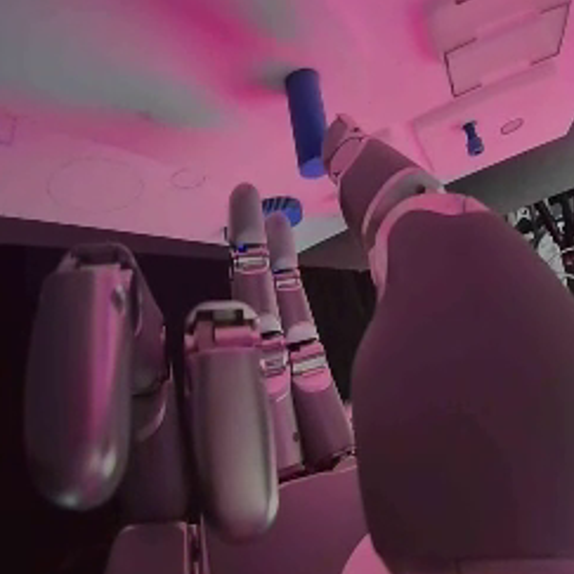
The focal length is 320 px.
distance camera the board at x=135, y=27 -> It's about 106 millimeters away.
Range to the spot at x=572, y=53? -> Roughly 134 millimeters from the viewpoint.
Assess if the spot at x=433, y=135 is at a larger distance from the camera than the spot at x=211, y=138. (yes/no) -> Yes
